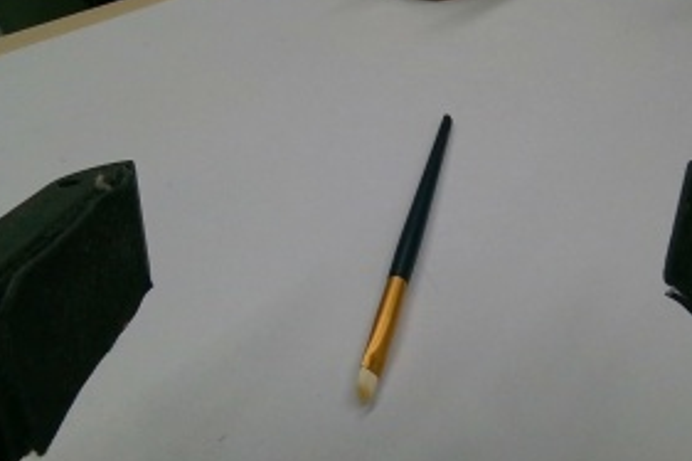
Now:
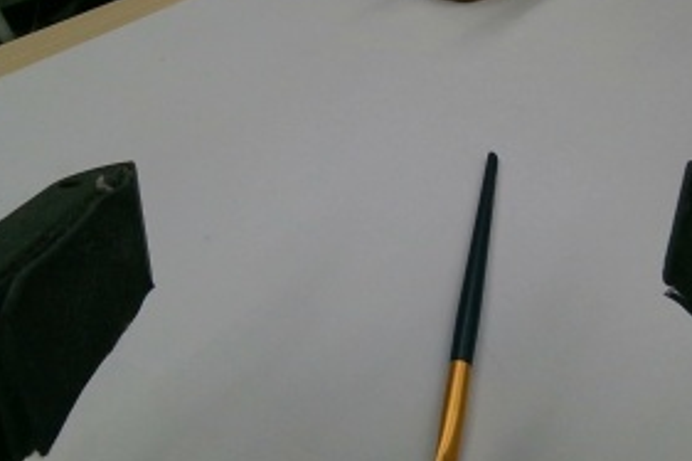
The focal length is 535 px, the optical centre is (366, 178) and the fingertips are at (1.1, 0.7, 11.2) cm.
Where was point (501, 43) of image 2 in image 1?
[467, 32]
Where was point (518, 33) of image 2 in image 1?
[484, 25]
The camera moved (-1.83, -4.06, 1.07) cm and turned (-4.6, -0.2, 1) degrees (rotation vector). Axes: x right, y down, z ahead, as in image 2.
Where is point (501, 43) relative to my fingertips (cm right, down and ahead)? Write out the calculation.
In image 1: (467, 32)
Lens distortion: small
Corrected for the turn = (467, 32) rotated by (4.6, 0.2, -1) degrees = (469, -17)
Disparity in y = -17 − 43 = -60 px
Pixels from centre = -17 − 178 = -195 px
Depth = (focal length × move down − pixels from centre × move ahead) ÷ disparity = (535 × (-4.06) − (-195) × 1.07) ÷ (-60) = (-2172.1 − (-208.65)) ÷ (-60) = -1963.45 ÷ (-60) = 32.7 cm
Right of the camera = (x − centre x) × depth ÷ focal length = (501 − 366) × 32.7 ÷ 535 = 8.3 cm
Down from the camera = (y − centre y) × depth ÷ focal length = (43 − 178) × 32.7 ÷ 535 = -8.3 cm
Offset = (right, down, depth) − fingertips = (8.3, -8.3, 32.7) − (1.1, 0.7, 11.2) = (7.2, -9.0, 21.5) cm
Between the fingers? no
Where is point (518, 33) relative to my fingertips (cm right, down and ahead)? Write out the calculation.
In image 1: (484, 25)
Lens distortion: small
Corrected for the turn = (484, 25) rotated by (4.6, 0.2, -1) degrees = (486, -25)
Disparity in y = -25 − 33 = -58 px
Pixels from centre = -25 − 178 = -203 px
Depth = (focal length × move down − pixels from centre × move ahead) ÷ disparity = (535 × (-4.06) − (-203) × 1.07) ÷ (-58) = (-2172.1 − (-217.21)) ÷ (-58) = -1954.89 ÷ (-58) = 33.7 cm
Right of the camera = (x − centre x) × depth ÷ focal length = (518 − 366) × 33.7 ÷ 535 = 9.6 cm
Down from the camera = (y − centre y) × depth ÷ focal length = (33 − 178) × 33.7 ÷ 535 = -9.1 cm
Offset = (right, down, depth) − fingertips = (9.6, -9.1, 33.7) − (1.1, 0.7, 11.2) = (8.5, -9.8, 22.5) cm
Between the fingers? no
